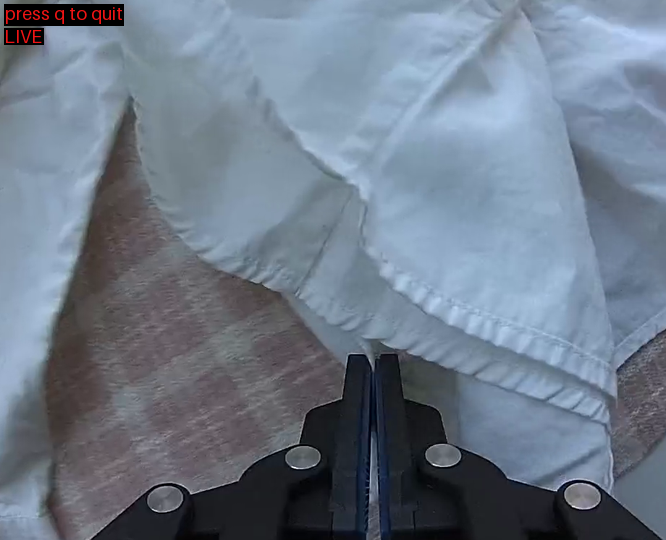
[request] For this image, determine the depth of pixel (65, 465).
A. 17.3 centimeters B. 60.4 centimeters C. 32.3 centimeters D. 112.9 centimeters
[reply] A.
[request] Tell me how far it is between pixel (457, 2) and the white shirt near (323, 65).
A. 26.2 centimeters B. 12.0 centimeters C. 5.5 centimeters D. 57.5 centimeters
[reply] C.
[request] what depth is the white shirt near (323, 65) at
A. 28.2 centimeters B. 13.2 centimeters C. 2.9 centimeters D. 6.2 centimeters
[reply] B.
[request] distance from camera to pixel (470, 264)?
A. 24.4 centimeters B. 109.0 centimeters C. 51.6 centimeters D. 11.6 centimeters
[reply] D.
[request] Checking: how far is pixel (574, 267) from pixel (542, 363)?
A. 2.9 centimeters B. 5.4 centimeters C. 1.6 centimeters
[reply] A.
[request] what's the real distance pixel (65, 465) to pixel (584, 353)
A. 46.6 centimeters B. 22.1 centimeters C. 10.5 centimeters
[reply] B.
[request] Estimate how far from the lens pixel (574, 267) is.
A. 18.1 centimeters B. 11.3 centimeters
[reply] B.
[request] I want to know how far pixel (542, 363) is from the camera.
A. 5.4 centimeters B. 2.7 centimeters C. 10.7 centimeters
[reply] C.
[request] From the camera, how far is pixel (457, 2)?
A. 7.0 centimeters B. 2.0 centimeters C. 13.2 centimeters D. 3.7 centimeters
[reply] C.
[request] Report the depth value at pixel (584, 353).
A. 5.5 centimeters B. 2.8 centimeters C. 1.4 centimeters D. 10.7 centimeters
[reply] D.
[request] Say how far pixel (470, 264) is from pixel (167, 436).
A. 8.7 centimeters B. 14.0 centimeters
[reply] B.
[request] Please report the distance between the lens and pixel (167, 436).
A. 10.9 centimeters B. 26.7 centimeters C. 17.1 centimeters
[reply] C.
